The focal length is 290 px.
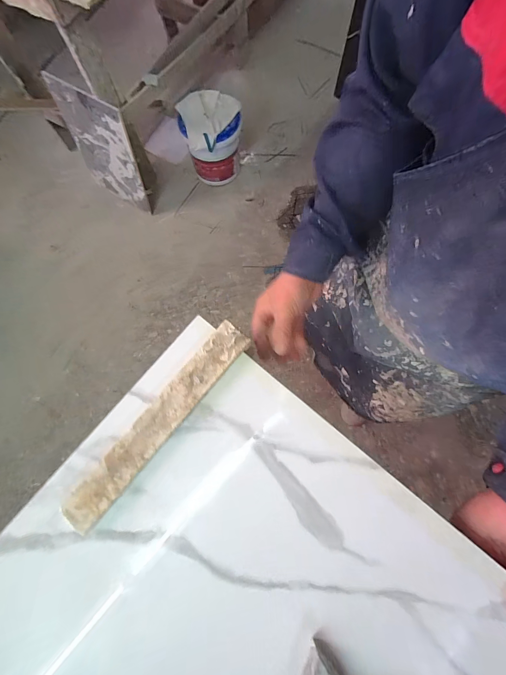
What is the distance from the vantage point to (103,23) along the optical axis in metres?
1.521

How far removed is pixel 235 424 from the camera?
346 millimetres

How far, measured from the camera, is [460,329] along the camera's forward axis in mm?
247

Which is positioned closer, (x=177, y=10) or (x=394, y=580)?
(x=394, y=580)

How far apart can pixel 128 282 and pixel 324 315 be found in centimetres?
100.0

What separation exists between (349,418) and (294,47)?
2.075 m

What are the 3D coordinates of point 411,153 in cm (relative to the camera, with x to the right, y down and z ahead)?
(17.0, -19.8, 30.9)

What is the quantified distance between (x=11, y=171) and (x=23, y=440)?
1.363 metres

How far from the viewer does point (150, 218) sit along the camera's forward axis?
1.404 meters

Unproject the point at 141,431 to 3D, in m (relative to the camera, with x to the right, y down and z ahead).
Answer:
(-0.128, 0.108, 0.331)

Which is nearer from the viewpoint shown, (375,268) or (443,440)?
(375,268)

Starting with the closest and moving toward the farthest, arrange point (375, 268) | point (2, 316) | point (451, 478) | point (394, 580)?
point (394, 580) < point (375, 268) < point (451, 478) < point (2, 316)

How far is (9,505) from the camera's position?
109.9 cm

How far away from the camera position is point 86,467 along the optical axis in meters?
0.330

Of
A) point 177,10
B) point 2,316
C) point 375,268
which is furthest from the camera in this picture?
point 177,10

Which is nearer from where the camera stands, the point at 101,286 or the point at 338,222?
the point at 338,222

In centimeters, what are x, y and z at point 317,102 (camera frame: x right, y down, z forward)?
(34.7, -126.8, 154.6)

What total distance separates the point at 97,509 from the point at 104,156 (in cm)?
139.9

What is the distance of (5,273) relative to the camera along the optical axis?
1.302 metres

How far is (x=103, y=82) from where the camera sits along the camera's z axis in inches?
38.26

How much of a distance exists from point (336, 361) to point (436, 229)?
55.0cm

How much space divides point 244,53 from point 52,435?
7.180ft

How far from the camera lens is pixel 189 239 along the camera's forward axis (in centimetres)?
137.9
